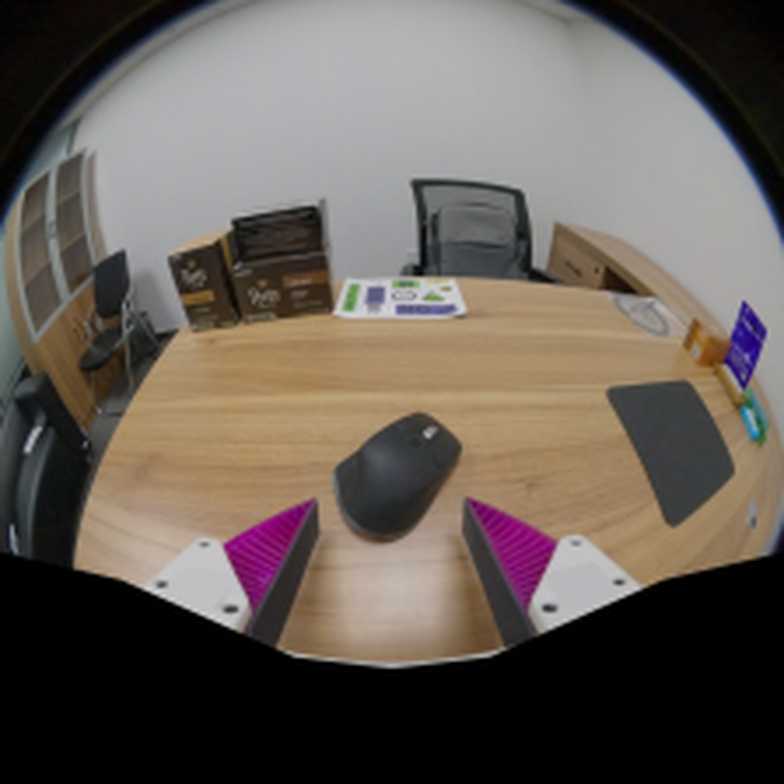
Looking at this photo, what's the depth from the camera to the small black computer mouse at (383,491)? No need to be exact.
21 centimeters
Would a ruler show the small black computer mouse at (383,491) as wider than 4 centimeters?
yes
